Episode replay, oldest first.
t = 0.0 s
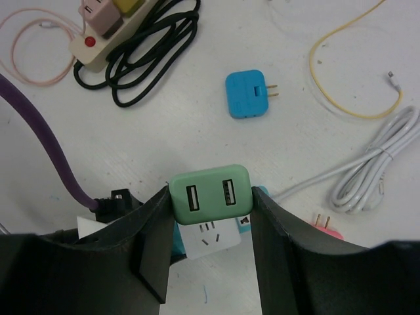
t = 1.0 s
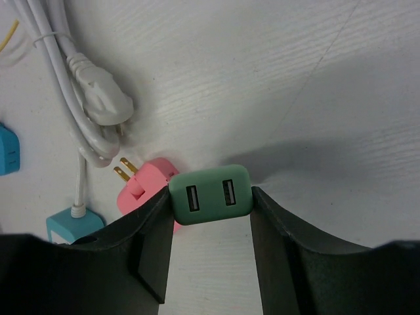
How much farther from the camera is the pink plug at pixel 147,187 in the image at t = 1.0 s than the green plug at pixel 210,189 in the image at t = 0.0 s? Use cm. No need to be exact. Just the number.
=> 7
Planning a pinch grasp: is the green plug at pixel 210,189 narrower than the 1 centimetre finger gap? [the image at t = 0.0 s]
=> No
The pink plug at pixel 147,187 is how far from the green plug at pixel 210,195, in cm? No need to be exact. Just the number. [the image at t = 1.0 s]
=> 8
